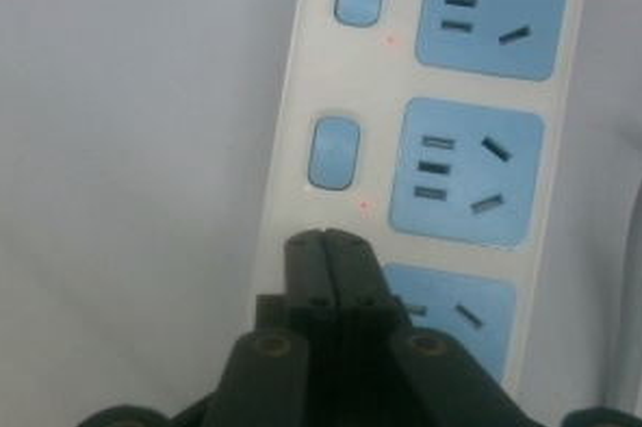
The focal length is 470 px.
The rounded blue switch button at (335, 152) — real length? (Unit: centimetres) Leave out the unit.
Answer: 1.9
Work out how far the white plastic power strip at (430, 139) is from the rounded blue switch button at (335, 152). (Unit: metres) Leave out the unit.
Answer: 0.024
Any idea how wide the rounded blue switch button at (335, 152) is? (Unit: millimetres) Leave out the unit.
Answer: 12
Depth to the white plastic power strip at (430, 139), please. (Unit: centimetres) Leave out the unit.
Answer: 11.8
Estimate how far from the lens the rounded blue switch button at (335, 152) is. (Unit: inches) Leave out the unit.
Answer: 4.7
